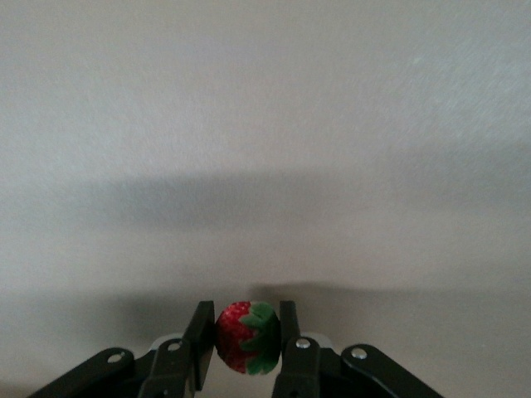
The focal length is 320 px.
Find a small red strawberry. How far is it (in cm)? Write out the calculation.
Location: (247, 325)
Edge pixels: (248, 301), (248, 373)
Size in the image = 373 - 301 = 72 px
True size ≈ 3.0 cm
Distance from the camera = focal length · true size / size in the image = 320 · 3.0 / 72 = 13.3 cm
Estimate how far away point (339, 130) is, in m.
0.16
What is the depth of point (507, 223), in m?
0.15
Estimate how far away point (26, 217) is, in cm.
20.6
